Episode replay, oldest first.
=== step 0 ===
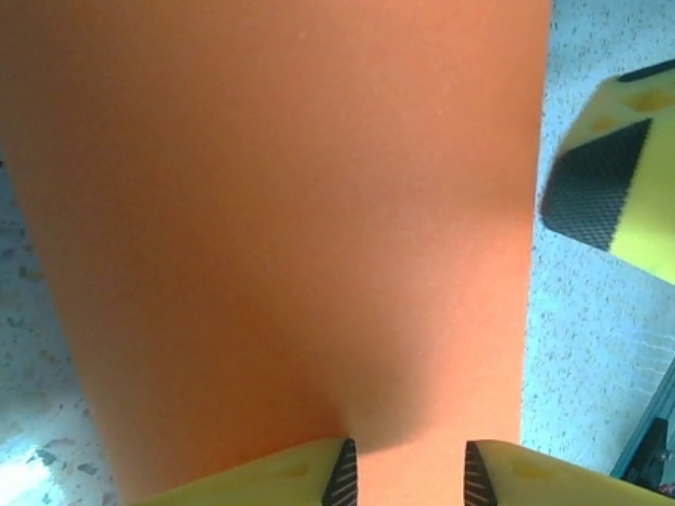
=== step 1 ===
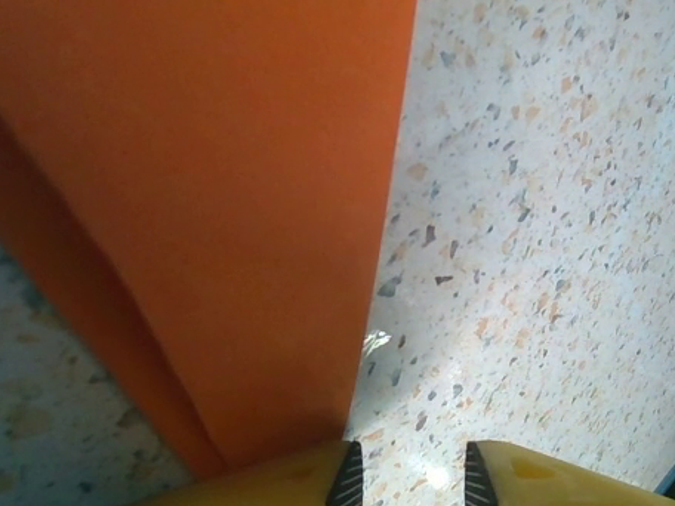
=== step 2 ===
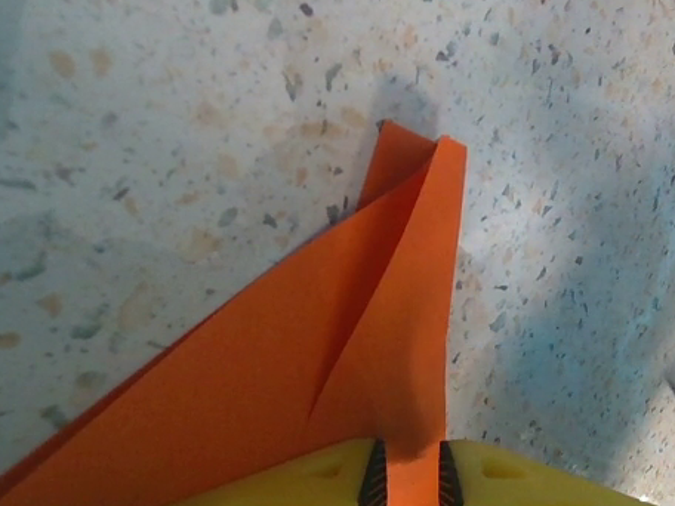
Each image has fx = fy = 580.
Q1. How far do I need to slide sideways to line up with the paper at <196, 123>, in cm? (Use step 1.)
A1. 2.0 centimeters to the left

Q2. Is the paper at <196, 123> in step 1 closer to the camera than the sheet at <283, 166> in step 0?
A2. yep

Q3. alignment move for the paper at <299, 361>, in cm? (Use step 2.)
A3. 1.5 centimeters to the left, then 2.5 centimeters up

